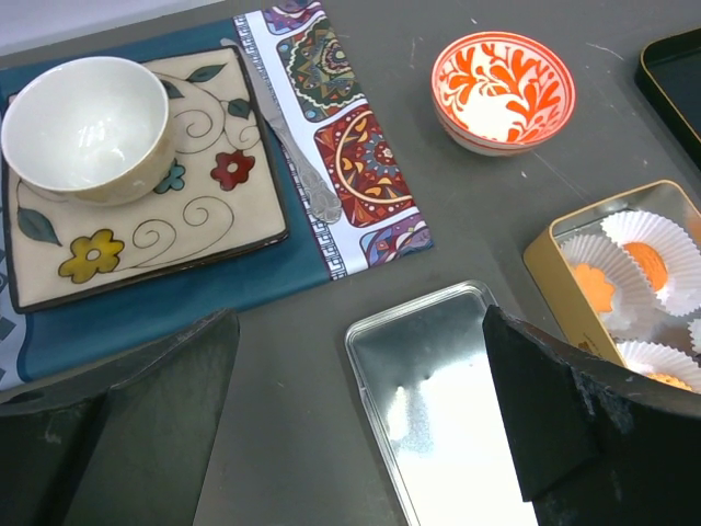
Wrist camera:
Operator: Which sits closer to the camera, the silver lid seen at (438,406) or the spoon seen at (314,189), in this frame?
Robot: The silver lid
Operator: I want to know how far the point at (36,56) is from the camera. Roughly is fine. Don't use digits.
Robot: Four hundred twenty-two millimetres
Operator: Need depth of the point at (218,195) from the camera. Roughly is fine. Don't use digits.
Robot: Three hundred fifty-one millimetres
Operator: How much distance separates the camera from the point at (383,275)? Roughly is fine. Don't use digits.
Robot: Three hundred forty millimetres
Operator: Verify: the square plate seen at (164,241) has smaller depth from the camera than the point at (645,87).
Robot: Yes
